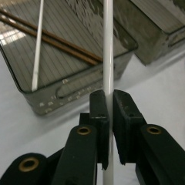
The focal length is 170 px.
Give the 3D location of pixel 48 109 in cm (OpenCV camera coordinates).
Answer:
(-5.9, 2.3, 22.4)

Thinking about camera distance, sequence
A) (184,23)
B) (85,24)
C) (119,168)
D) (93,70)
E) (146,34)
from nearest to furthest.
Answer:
(93,70) < (119,168) < (146,34) < (85,24) < (184,23)

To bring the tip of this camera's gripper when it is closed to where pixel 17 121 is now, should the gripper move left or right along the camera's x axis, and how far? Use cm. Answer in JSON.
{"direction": "left", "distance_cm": 11.4}

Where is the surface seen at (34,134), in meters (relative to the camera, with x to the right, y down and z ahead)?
(-0.078, 0.056, 0.225)

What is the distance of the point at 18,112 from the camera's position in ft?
0.775

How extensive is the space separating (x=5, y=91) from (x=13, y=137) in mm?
72

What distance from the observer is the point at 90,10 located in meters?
0.277

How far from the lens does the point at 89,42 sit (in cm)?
30.4

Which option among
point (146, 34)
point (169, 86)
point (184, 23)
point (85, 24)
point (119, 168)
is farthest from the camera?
point (184, 23)

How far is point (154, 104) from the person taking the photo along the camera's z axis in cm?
26.4

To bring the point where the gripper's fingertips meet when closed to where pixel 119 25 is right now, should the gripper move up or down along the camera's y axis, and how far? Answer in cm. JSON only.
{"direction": "up", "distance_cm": 9.9}

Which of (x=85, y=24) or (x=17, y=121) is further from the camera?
(x=85, y=24)

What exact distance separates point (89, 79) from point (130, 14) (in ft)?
0.427

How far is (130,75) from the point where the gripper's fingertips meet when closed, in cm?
18.2

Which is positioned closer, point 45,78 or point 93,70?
point 93,70

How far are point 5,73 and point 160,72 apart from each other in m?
0.258

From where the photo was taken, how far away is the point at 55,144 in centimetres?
22.2

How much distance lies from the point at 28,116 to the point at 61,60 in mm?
104

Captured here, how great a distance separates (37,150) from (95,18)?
218mm

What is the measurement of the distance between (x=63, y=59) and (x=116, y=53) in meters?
0.088

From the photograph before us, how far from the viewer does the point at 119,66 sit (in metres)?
0.231

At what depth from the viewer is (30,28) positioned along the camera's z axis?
0.305m

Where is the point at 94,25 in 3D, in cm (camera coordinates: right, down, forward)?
(0.3, -11.4, 28.7)

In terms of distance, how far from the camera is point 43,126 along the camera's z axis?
0.760 feet

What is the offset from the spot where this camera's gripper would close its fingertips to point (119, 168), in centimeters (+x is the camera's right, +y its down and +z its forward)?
(2.4, 9.2, 10.4)

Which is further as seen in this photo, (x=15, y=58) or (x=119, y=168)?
(x=15, y=58)

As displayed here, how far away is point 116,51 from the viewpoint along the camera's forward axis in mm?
260
